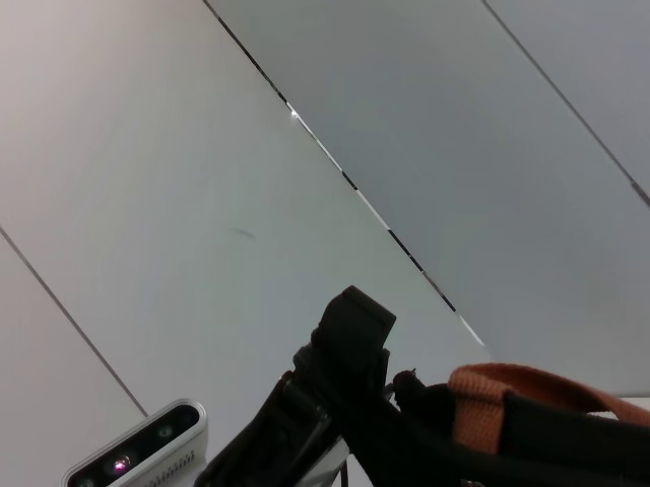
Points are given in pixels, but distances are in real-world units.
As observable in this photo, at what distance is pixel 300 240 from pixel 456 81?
1.029ft

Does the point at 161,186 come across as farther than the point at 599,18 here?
Yes

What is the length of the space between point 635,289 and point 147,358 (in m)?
0.56

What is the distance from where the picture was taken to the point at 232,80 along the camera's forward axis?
84.2 centimetres

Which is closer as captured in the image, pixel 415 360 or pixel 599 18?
pixel 599 18

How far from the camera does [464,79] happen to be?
23.53 inches

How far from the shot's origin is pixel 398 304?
2.744ft

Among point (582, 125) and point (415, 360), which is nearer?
point (582, 125)

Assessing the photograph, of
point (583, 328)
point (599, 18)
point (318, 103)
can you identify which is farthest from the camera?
point (318, 103)

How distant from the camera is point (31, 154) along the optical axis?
2.562 feet

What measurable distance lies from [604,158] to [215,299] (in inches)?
19.06

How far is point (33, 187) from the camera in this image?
77.5 cm

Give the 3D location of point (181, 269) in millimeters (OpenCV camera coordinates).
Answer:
(-193, 31, 790)

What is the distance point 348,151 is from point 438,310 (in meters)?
0.25

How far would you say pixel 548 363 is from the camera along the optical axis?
2.531 ft

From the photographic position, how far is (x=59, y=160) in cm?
78.6

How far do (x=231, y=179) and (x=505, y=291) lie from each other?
38.1 cm

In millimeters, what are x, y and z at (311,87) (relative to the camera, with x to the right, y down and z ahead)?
(-26, -200, 784)

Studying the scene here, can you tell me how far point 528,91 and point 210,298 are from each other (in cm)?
45.7

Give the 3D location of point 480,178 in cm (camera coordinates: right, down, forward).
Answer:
(16.0, -7.2, 66.1)

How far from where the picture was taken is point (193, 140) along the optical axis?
0.82 m

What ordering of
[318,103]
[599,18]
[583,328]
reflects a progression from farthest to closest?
[318,103]
[583,328]
[599,18]

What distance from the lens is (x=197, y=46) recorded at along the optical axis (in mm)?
842
